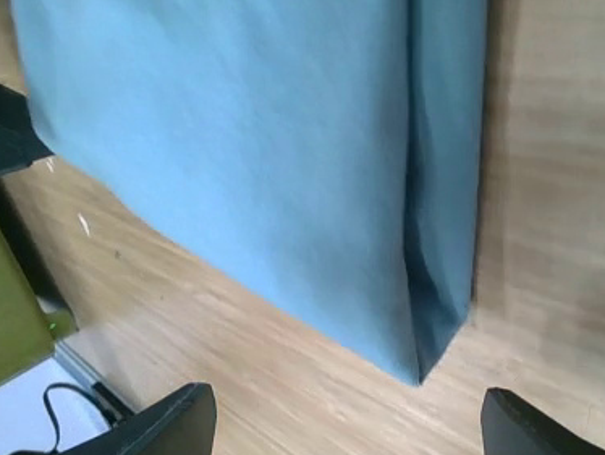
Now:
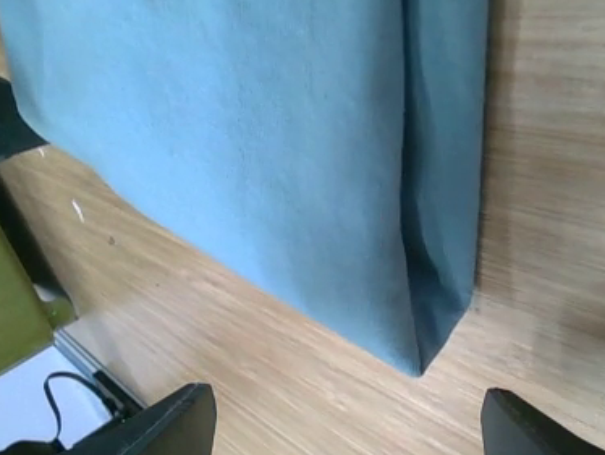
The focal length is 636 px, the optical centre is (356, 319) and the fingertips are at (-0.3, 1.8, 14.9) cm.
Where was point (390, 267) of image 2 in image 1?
[392, 282]
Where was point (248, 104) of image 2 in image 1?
[263, 131]
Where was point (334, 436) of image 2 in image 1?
[333, 446]
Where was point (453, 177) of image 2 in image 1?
[454, 201]
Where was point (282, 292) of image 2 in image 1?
[286, 305]
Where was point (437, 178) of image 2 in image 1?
[437, 202]
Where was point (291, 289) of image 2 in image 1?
[296, 302]
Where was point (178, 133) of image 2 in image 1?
[195, 156]
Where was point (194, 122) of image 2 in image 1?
[211, 146]
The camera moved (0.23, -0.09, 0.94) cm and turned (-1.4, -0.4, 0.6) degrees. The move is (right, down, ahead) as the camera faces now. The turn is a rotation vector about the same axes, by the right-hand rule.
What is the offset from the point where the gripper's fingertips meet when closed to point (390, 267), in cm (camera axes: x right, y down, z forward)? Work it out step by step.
Same point in image 1: (392, 282)
Lens distortion: small
Corrected for the turn = (392, 282) rotated by (1.4, 0.4, -0.6) degrees = (396, 266)
Disparity in x = 396 - 390 = 6 px, too small to triangulate
Estimated depth ≈ 13.9 cm
Right of the camera = (x - centre x) · depth / focal length = (390 - 356) · 13.9 / 636 = 0.7 cm
Down from the camera = (y - centre y) · depth / focal length = (267 - 319) · 13.9 / 636 = -1.1 cm
Offset = (right, down, depth) - fingertips = (0.7, -1.1, 13.9) - (-0.3, 1.8, 14.9) = (1.0, -2.9, -1.0) cm
Between the fingers? no
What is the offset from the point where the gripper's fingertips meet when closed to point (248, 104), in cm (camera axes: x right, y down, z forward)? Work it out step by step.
Same point in image 1: (263, 131)
Lens distortion: small
Corrected for the turn = (263, 131) rotated by (1.4, 0.4, -0.6) degrees = (265, 115)
Disparity in x = 265 - 248 = 17 px
Pixels from centre = 265 - 356 = -91 px
Depth = (focal length · move right - pixels from centre · move ahead) / disparity = (636 · 0.23 - (-91) · 0.94) / 17 = (146.28 - (-85.54)) / 17 = 231.82 / 17 = 13.6 cm
Right of the camera = (x - centre x) · depth / focal length = (248 - 356) · 13.6 / 636 = -2.3 cm
Down from the camera = (y - centre y) · depth / focal length = (104 - 319) · 13.6 / 636 = -4.6 cm
Offset = (right, down, depth) - fingertips = (-2.3, -4.6, 13.6) - (-0.3, 1.8, 14.9) = (-2.0, -6.4, -1.3) cm
Between the fingers? no
